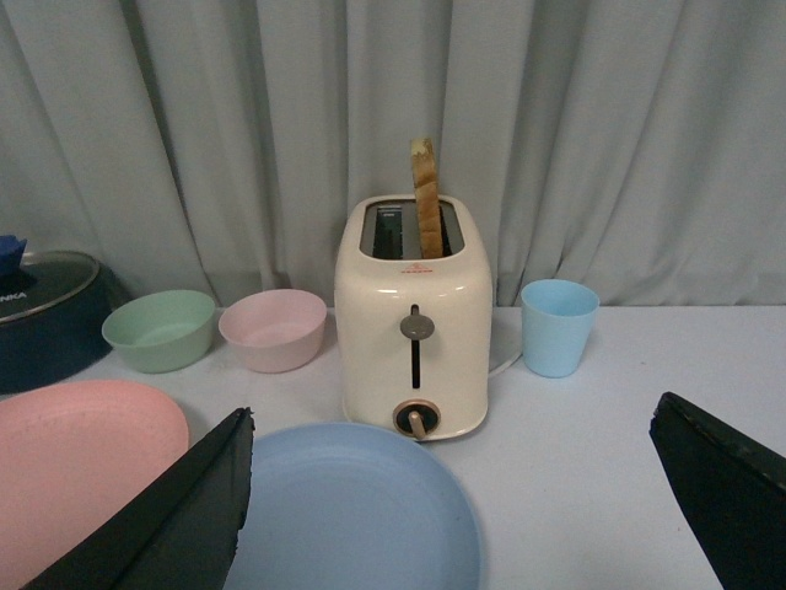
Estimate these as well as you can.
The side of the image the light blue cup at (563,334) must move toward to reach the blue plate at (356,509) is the left.
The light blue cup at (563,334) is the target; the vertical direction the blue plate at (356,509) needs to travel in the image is up.
